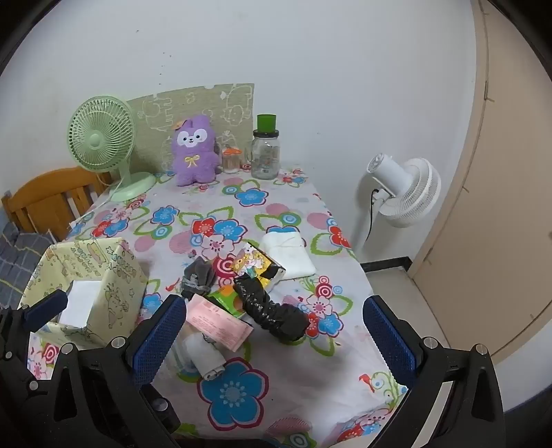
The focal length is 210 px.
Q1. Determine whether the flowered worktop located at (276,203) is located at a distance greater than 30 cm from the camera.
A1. Yes

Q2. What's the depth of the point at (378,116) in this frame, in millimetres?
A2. 640

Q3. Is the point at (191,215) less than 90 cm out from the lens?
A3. Yes

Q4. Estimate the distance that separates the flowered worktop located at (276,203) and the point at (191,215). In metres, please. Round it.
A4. 0.20

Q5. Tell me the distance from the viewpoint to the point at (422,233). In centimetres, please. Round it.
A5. 111

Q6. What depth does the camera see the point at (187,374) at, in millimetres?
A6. 205

